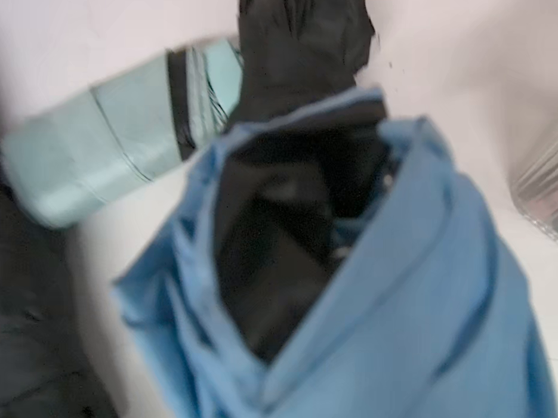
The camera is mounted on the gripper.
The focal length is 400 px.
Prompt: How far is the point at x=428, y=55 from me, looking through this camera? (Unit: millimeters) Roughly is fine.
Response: 279

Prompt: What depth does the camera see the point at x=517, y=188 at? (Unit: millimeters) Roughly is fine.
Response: 238

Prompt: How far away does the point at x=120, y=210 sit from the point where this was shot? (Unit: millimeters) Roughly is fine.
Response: 293

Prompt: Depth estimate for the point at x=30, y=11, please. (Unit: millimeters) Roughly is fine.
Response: 356

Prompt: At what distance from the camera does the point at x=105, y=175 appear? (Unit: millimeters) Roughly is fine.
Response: 265

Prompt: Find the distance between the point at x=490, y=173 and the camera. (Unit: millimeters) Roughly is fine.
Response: 248

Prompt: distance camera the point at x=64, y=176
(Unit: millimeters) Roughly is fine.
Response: 266

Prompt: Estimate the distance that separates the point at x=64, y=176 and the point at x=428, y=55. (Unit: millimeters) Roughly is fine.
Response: 250

